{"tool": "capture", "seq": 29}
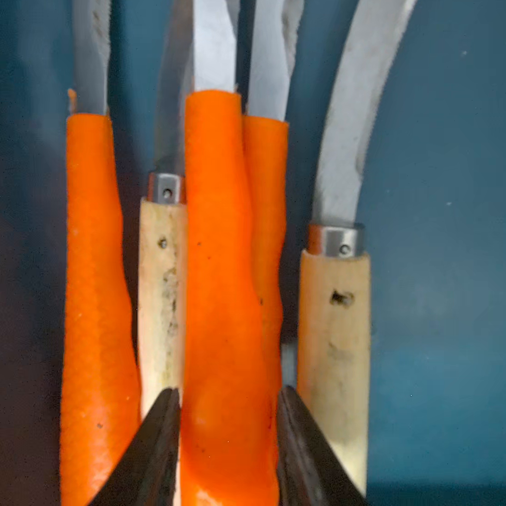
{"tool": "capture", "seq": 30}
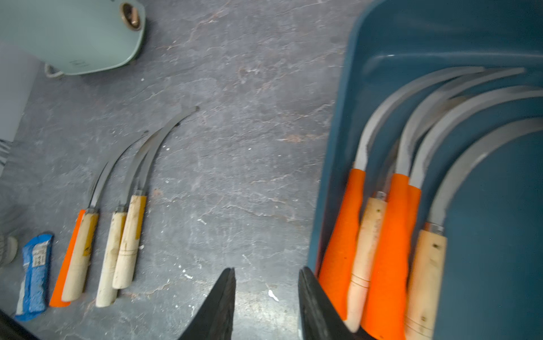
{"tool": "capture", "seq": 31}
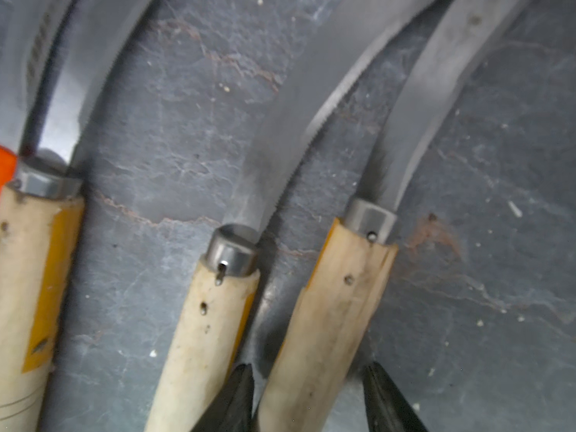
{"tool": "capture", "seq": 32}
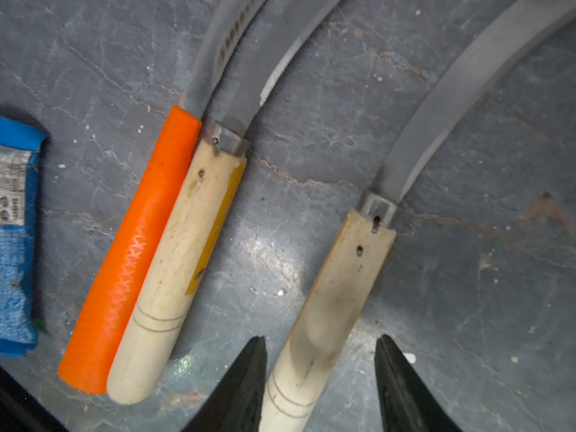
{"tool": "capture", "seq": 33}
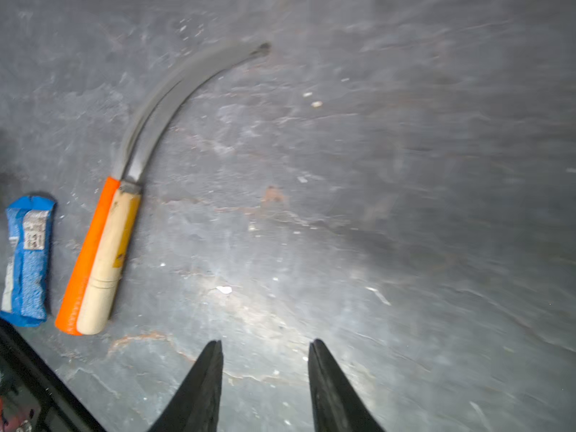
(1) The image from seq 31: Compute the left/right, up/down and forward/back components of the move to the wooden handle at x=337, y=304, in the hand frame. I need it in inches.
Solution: Right: 0.3 inches, up: 1.4 inches and back: 0.2 inches
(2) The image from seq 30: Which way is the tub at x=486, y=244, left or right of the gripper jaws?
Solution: Right
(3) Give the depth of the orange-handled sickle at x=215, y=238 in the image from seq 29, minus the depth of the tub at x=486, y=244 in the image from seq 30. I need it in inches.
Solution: -3.9 inches
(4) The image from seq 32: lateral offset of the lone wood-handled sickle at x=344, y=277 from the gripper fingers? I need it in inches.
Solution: Right: 0.3 inches
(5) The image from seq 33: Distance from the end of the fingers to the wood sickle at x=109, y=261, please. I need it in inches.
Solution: Roughly 7.2 inches
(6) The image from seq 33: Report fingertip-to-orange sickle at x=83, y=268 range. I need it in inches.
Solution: Roughly 8.5 inches
